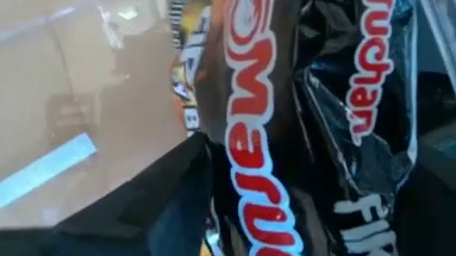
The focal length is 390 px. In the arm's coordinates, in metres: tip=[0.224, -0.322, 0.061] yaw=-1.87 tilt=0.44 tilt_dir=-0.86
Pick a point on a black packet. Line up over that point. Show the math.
Black packet: pixel (307, 99)
Spot straight below the gripper: (283, 153)
Gap right in the picture ≈ -0.009 m (measured in the arm's xy plane; from this camera angle, the point appears right of the landing spot)
Gap up in the picture ≈ 0.016 m
Picture right, in the arm's axes = (cos(yaw), sin(yaw)) = (cos(-1.87), sin(-1.87)) = (-0.295, -0.956)
Picture up, in the arm's axes = (-sin(yaw), cos(yaw)) = (0.956, -0.295)
Move = gap right × picture right + gap up × picture up = -0.009 × (-0.295, -0.956) + 0.016 × (0.956, -0.295) = (0.018, 0.004) m
New position = tip + move = (0.224, -0.322) + (0.018, 0.004) = (0.242, -0.318) m
Distance to move = √(0.018² + 0.004²) = 0.018 m
Lined up to begin with (within 0.02 m)? 0.018 < 0.02, so yes
